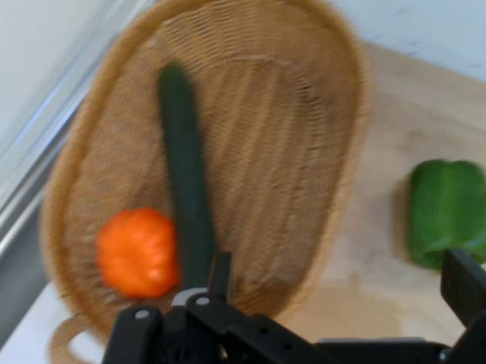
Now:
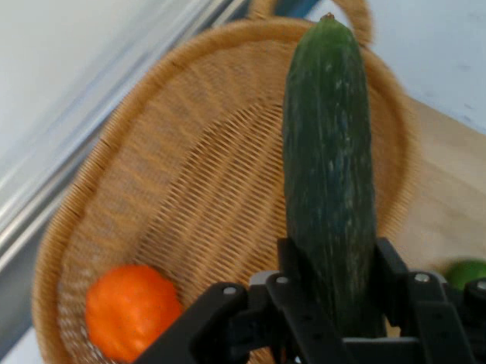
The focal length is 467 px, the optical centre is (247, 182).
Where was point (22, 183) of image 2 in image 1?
[14, 166]
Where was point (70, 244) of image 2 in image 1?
[68, 199]
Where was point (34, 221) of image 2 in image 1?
[28, 202]
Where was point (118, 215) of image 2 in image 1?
[109, 173]
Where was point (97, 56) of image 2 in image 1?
[75, 41]
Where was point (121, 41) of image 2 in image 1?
[96, 26]
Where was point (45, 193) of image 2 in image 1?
[37, 173]
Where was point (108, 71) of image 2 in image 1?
[87, 54]
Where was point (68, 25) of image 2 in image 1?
[46, 14]
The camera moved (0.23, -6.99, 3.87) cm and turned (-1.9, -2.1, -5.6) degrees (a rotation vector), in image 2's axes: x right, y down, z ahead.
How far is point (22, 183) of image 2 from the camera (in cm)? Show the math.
In image 1: (14, 166)
Lens distortion: small
Corrected for the turn = (14, 166) rotated by (1.9, 2.1, 5.6) degrees = (38, 129)
Shift in y = 129 - 183 = -54 px
Pixels from centre = 129 - 182 = -53 px
Depth = (focal length * move down - pixels from centre * move ahead) / shift = (467 * (-6.99) - (-53) * 3.87) / (-54) = (-3264.33 - (-205.11)) / (-54) = -3059.22 / (-54) = 56.7 cm
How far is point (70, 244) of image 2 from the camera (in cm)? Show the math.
In image 1: (68, 199)
Lens distortion: small
Corrected for the turn = (68, 199) rotated by (1.9, 2.1, 5.6) degrees = (87, 167)
Shift in y = 167 - 244 = -77 px
Pixels from centre = 167 - 182 = -15 px
Depth = (focal length * move down - pixels from centre * move ahead) / shift = (467 * (-6.99) - (-15) * 3.87) / (-77) = (-3264.33 - (-58.05)) / (-77) = -3206.28 / (-77) = 41.6 cm
